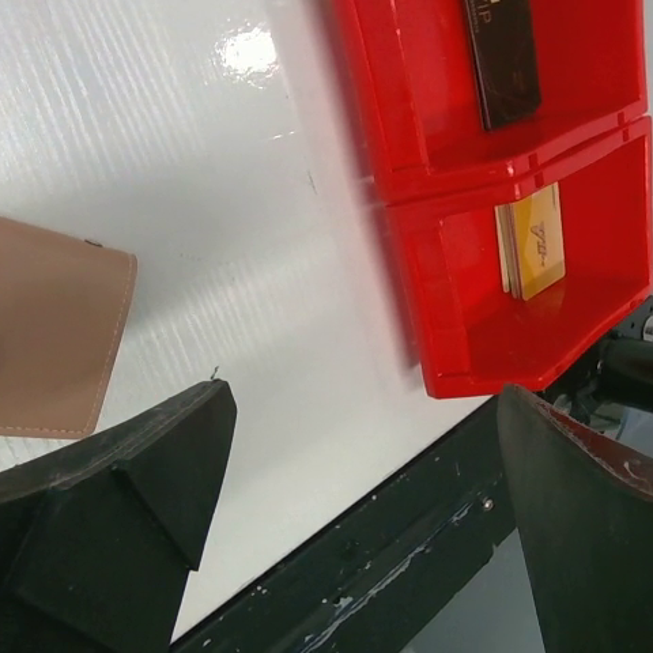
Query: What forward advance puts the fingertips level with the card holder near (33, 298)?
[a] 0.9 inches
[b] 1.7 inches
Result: b
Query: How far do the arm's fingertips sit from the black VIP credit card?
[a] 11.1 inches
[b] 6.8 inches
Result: a
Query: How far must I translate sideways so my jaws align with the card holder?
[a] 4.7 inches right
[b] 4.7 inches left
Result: b
